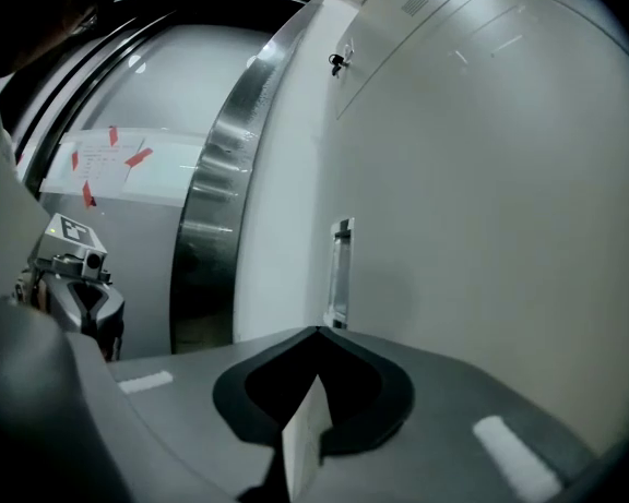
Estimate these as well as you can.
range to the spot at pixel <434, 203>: 77 mm
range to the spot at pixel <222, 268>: 193 mm
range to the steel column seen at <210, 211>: 189 mm
